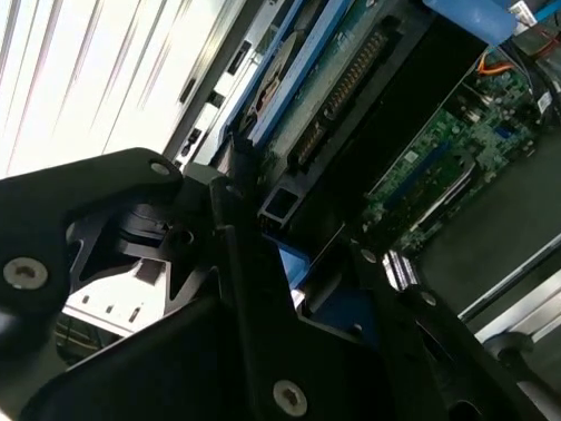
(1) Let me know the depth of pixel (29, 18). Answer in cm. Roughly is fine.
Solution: About 46 cm from the camera.
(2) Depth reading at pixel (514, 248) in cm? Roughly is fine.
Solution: That's 45 cm.
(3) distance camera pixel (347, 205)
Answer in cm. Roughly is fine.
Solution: Roughly 12 cm from the viewpoint.
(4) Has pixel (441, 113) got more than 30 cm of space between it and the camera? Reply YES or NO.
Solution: YES
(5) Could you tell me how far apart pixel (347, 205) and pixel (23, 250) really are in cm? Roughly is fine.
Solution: approx 8 cm
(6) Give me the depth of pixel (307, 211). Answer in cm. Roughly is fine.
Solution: 12 cm from the camera.
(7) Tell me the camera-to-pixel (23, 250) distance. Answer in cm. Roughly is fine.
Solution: Somewhere near 7 cm.
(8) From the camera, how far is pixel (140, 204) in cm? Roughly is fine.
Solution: I'd estimate 10 cm.
